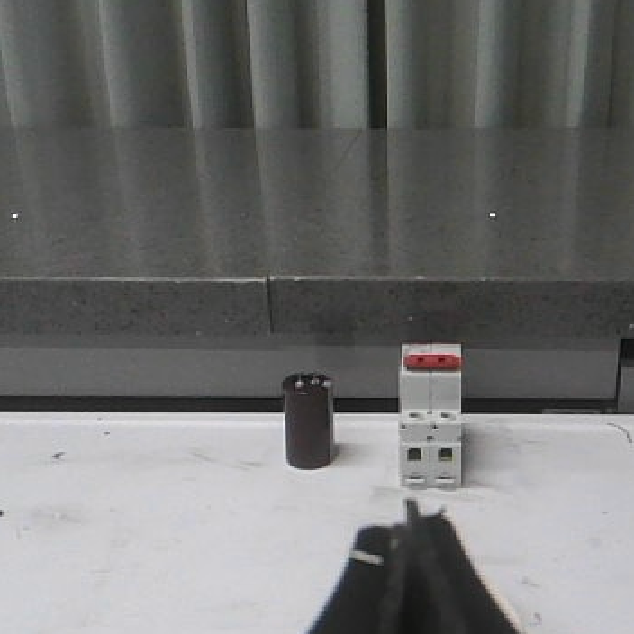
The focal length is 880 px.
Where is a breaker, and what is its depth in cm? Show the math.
Pixel: (431, 366)
Edges: (431, 344), (431, 485)
Apparent span = 485 - 344 = 141 px
Real span ~ 8.1 cm
Distance from the camera = focal length * real span / apparent span = 880 * 8.1 / 141 = 50.6 cm
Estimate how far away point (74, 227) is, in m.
0.689
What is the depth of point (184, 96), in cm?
120.3
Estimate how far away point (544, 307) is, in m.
0.561
